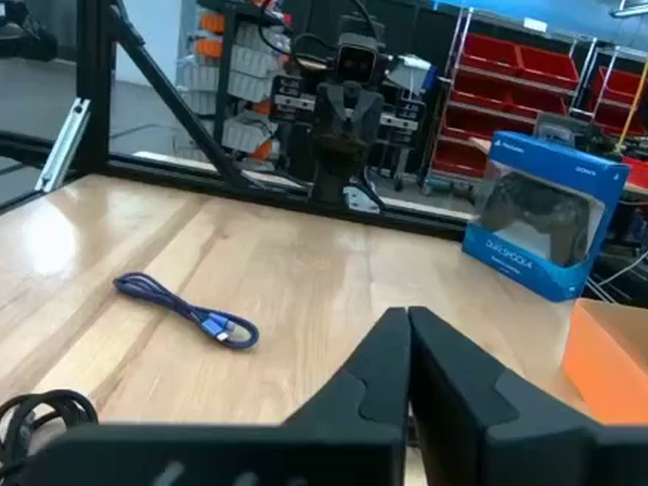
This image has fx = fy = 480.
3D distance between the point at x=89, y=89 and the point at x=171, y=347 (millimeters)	477
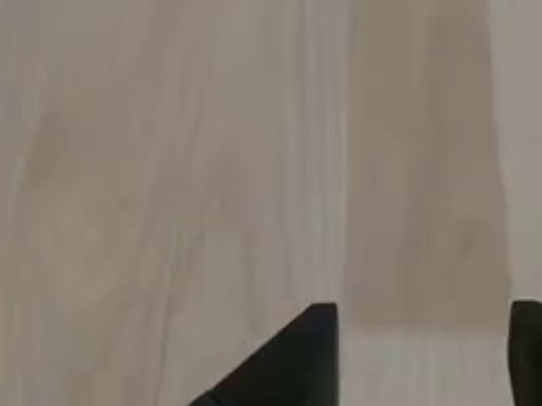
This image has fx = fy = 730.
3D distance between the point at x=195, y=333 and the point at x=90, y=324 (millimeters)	27
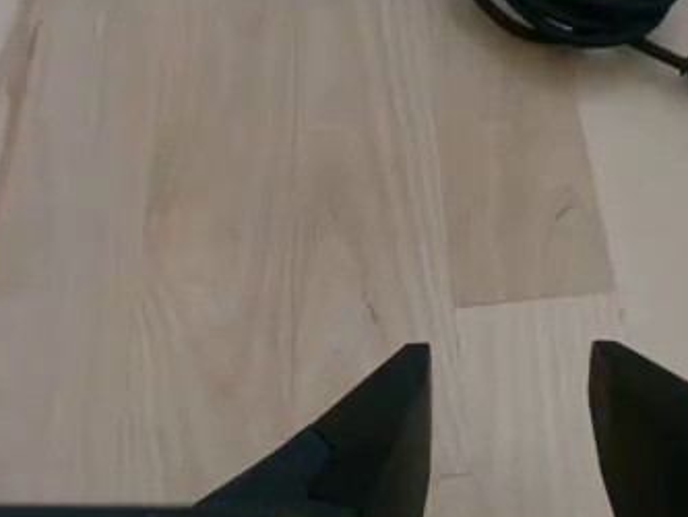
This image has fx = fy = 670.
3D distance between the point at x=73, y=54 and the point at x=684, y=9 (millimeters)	214
